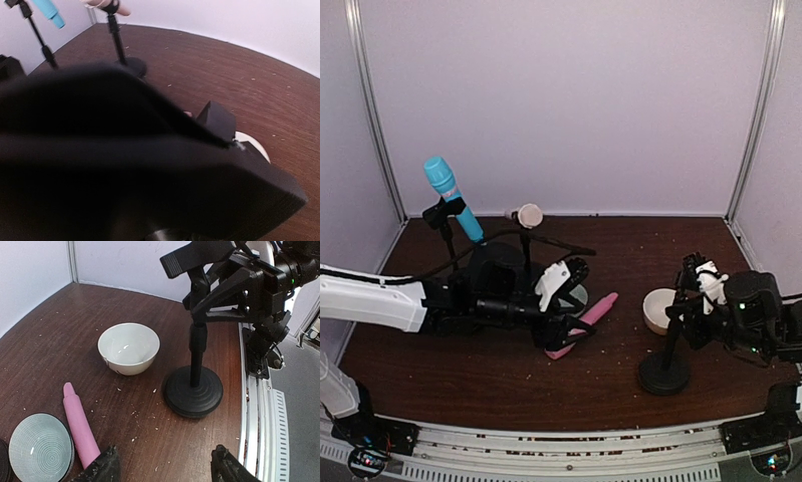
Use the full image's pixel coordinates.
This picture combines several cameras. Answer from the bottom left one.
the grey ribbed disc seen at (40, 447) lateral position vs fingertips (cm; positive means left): 20
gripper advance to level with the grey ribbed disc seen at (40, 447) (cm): 6
